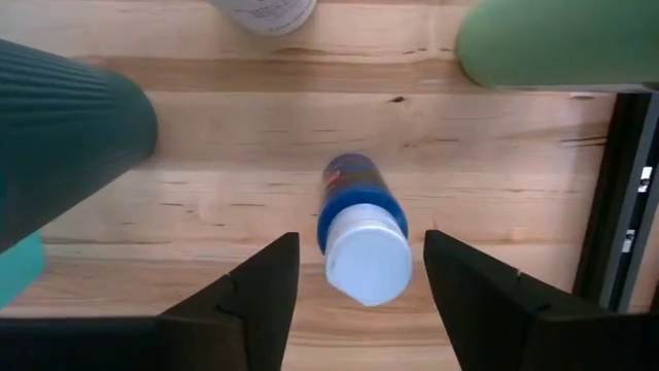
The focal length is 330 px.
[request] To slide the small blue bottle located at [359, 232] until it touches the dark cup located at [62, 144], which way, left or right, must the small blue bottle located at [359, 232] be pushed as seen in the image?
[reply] left
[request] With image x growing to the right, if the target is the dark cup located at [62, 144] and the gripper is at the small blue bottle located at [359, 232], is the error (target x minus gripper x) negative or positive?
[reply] negative
